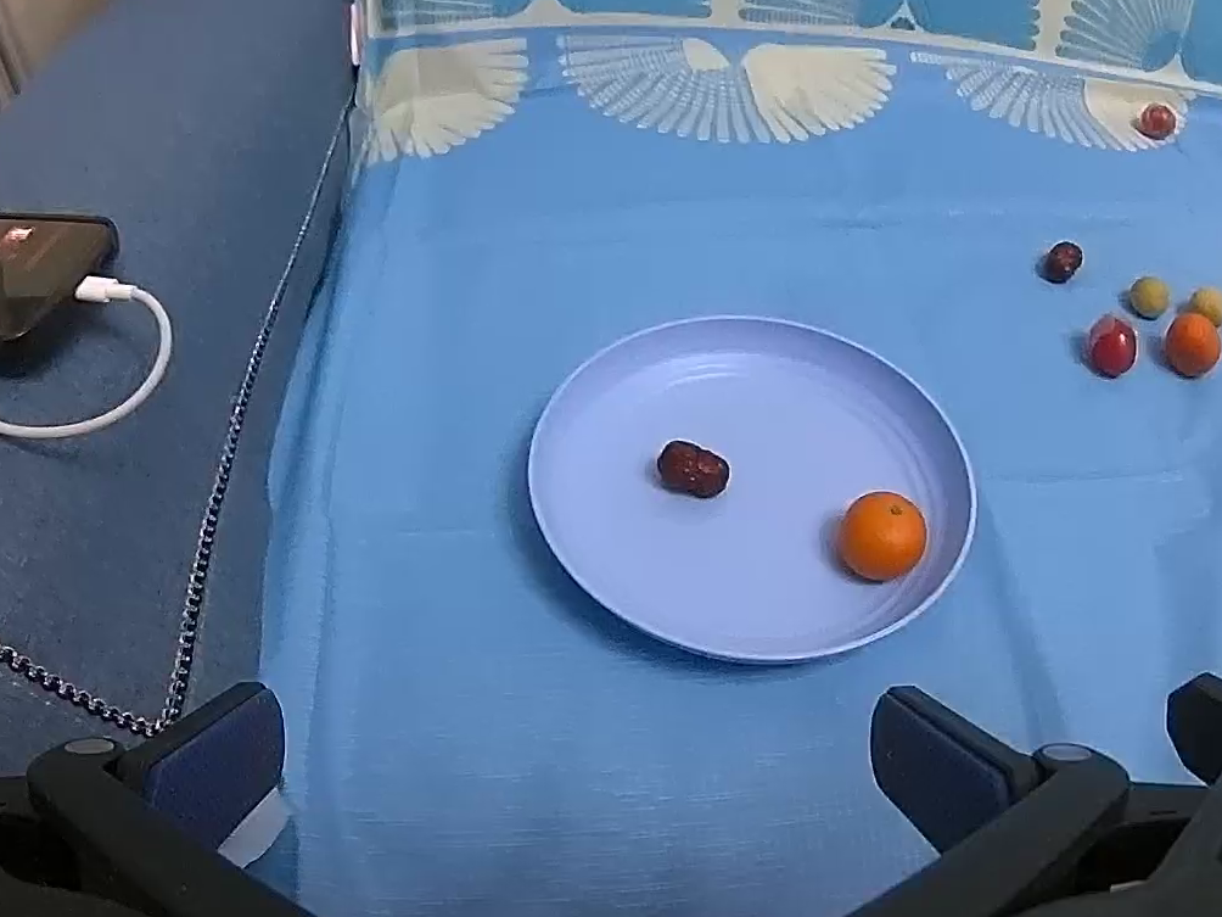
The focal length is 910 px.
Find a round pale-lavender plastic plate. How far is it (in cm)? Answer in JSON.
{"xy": [741, 575], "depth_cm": 37.7}
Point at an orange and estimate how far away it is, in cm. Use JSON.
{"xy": [884, 531], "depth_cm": 36.0}
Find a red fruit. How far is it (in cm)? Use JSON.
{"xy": [1113, 344], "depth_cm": 43.9}
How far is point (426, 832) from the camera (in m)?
0.310
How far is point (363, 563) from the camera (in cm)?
38.8
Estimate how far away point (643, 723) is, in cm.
33.8
